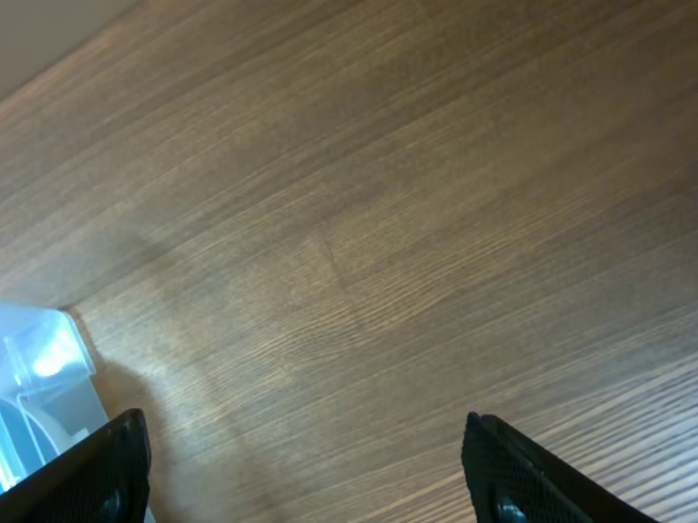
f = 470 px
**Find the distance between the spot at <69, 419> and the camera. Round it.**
15 in.

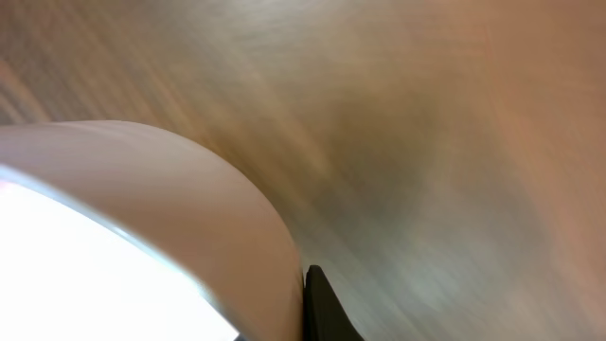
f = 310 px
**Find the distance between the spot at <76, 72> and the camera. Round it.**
6 in.

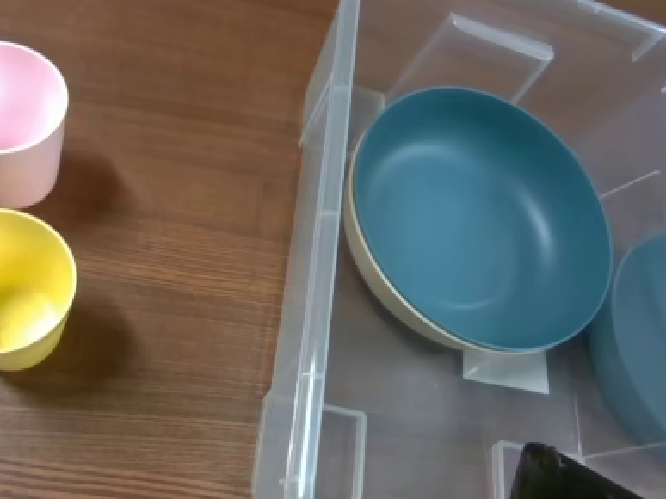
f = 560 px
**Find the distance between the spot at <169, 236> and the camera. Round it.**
15 in.

